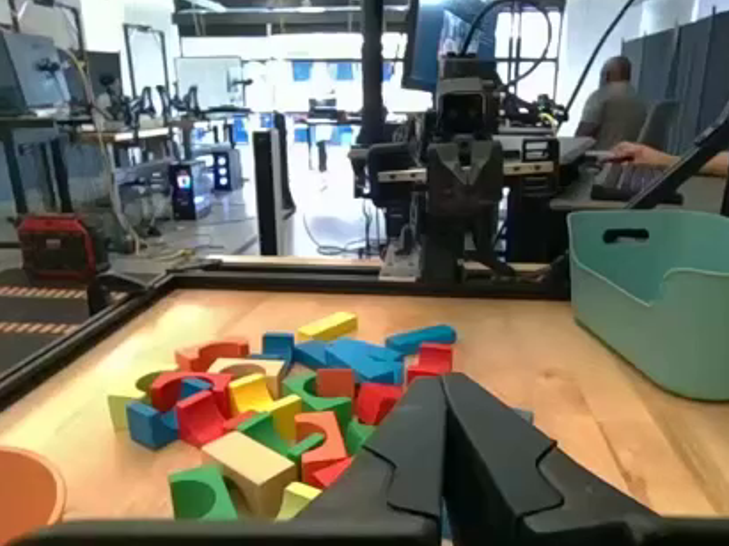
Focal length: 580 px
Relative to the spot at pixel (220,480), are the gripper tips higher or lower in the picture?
In the picture, the gripper tips appear higher than the spot at pixel (220,480).
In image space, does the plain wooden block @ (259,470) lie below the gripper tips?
Yes.
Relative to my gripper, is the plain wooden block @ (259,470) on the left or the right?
Left, I think.
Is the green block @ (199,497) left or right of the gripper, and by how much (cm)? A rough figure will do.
I'd say 12 cm left.
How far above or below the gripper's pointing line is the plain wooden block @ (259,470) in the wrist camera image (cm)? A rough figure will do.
Roughly 16 cm down.
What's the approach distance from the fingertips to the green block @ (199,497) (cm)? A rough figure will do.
About 19 cm along the axis.
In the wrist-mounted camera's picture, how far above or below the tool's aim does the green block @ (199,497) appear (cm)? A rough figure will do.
17 cm down in the wrist view.
